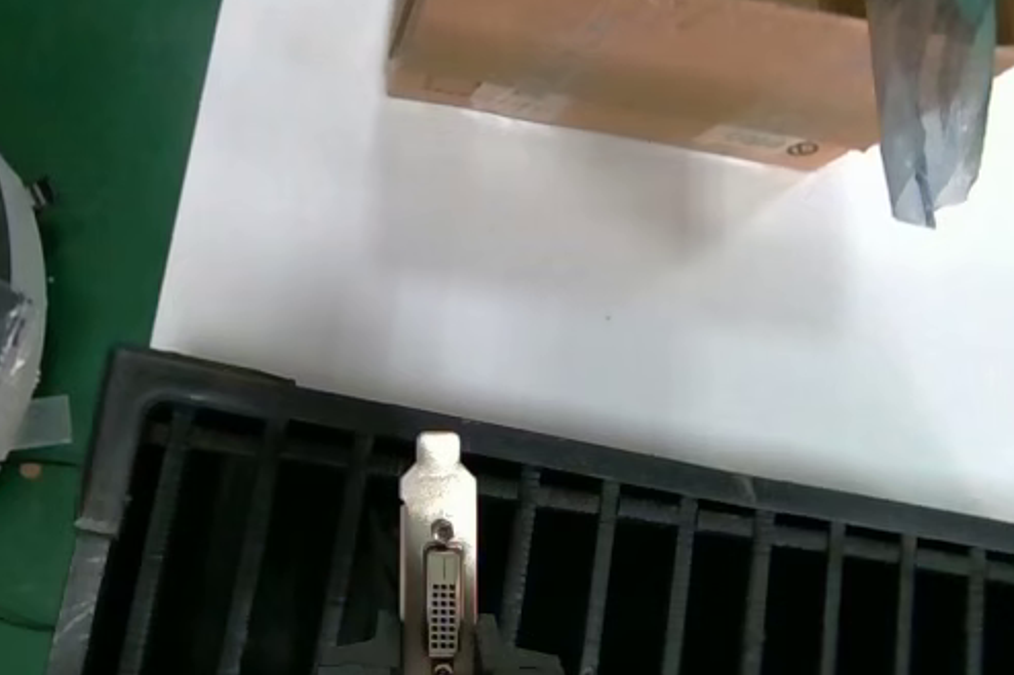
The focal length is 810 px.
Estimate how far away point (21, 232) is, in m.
0.946
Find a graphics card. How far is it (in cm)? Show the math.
Location: (440, 612)
Edges: (402, 628), (473, 629)
Span in the image = sqrt((473 - 402)^2 + (629 - 628)^2) = 71 px
True span ≈ 1.3 cm
Distance = focal length * true span / span in the image = 810 * 1.3 / 71 = 14.8 cm
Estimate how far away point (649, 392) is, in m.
0.519
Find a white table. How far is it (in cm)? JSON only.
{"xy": [594, 296], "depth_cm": 52.4}
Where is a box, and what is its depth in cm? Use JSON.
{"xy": [614, 37], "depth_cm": 42.0}
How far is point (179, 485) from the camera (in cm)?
33.5
